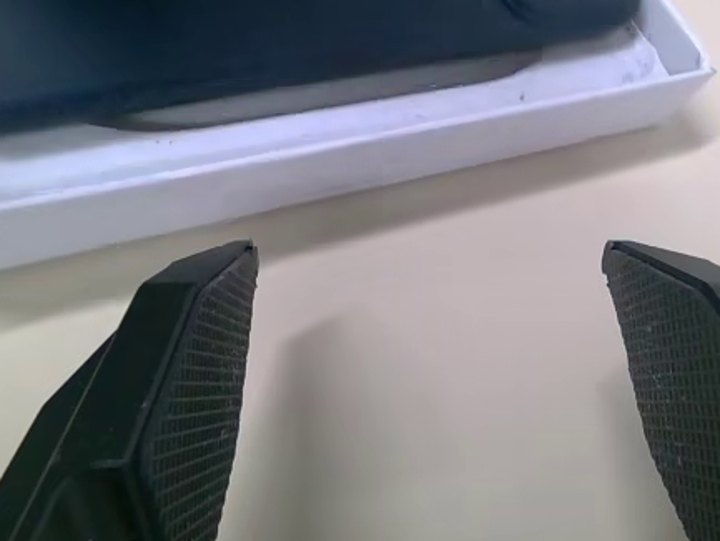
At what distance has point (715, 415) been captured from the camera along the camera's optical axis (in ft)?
0.234

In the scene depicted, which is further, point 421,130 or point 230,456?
point 421,130

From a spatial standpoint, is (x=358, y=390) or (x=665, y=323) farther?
(x=358, y=390)

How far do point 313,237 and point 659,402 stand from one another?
0.251 feet

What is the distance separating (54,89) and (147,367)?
69 mm

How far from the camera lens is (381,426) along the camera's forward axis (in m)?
0.124

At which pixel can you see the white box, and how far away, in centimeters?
(348, 145), 12.2 centimeters

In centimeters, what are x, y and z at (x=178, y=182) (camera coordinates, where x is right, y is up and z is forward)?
(-3.1, 1.5, 11.2)

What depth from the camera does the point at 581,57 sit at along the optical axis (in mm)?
166

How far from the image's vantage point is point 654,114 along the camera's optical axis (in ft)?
0.543

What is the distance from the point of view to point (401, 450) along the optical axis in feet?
0.403

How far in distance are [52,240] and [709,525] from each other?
10.7 centimetres

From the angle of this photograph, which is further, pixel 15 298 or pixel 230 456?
pixel 15 298

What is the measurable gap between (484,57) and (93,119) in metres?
0.087

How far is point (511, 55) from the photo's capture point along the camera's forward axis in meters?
0.156

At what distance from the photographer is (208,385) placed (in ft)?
0.250

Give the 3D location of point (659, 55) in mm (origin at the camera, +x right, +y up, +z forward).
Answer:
(81, 58, 172)

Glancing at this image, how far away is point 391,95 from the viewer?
0.144 meters
